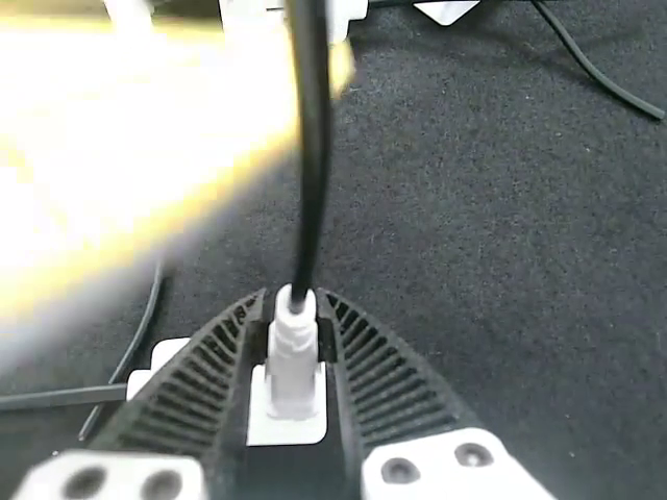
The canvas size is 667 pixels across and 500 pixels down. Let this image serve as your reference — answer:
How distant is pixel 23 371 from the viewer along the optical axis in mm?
146

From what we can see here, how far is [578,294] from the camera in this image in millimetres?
164

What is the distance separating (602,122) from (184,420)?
0.617 ft

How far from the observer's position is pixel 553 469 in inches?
5.69

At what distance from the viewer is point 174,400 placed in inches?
3.45

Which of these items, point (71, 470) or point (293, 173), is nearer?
point (71, 470)

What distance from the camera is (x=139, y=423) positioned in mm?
81

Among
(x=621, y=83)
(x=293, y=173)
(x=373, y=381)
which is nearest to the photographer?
(x=373, y=381)

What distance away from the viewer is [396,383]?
0.091 m

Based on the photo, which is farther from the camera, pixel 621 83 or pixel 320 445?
pixel 621 83

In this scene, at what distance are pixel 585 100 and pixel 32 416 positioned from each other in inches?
8.92

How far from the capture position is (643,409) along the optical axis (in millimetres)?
152

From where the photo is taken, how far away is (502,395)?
15.1 centimetres

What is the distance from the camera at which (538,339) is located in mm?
158

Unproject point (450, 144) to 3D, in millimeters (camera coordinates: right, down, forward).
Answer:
(47, -38, 181)

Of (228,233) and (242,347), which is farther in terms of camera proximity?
(228,233)

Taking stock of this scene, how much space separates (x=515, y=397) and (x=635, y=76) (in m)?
0.145

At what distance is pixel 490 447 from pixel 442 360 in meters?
0.086

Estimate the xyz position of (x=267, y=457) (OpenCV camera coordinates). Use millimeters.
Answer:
(-18, 64, 142)

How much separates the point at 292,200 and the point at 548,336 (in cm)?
9.9

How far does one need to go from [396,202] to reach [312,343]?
0.076 m

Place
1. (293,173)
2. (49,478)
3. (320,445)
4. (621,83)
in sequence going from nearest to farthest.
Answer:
(49,478), (320,445), (293,173), (621,83)

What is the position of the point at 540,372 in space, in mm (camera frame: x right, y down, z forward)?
(69, 42, 154)
